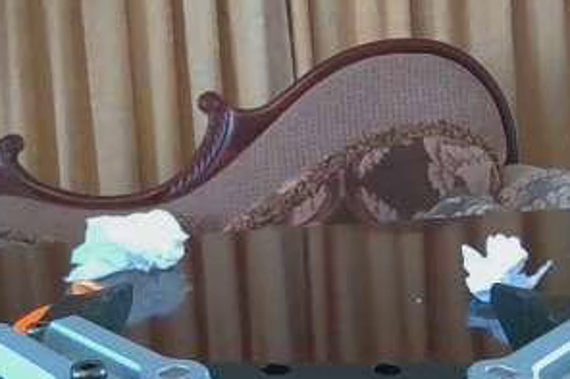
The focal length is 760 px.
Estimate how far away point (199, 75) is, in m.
2.541
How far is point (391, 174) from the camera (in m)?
1.751
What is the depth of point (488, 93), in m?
2.016
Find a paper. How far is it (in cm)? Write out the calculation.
Pixel: (141, 239)
Edge pixels: (76, 249), (187, 237)
Span in the image = √((187 - 76)² + (249 - 237)²) = 112 px
Real span ≈ 10.3 cm
Distance from the camera = focal length × real span / span in the image = 760 × 10.3 / 112 = 69.9 cm
